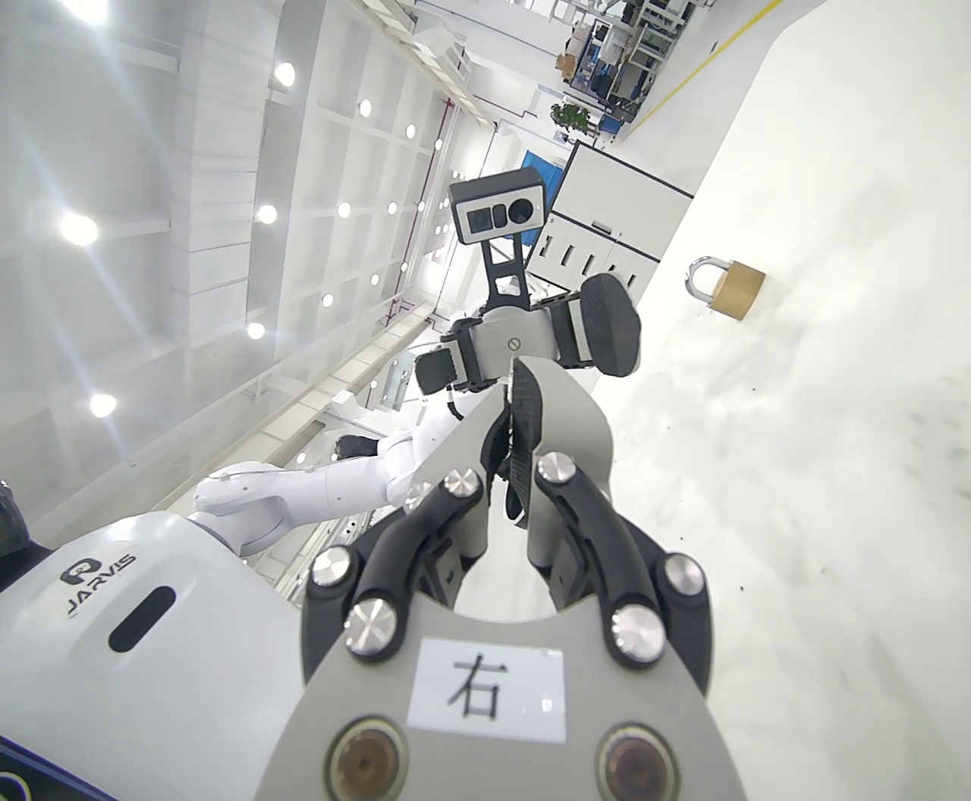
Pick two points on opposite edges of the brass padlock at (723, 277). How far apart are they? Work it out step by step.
Actual size: about 4.2 cm
Opposite edges: (711, 308), (731, 261)
Apparent size = sqrt((731 - 711)^2 + (308 - 261)^2) = 51 px
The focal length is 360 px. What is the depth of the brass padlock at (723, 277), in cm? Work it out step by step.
Depth = focal length * actual size / apparent size = 360 * 4.2 / 51 = 29.6 cm
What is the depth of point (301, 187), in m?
3.78
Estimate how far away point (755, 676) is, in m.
0.17
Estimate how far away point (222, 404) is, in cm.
395.0
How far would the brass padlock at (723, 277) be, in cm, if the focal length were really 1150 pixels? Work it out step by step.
Depth = focal length * actual size / apparent size = 1150 * 4.2 / 51 = 94.7 cm
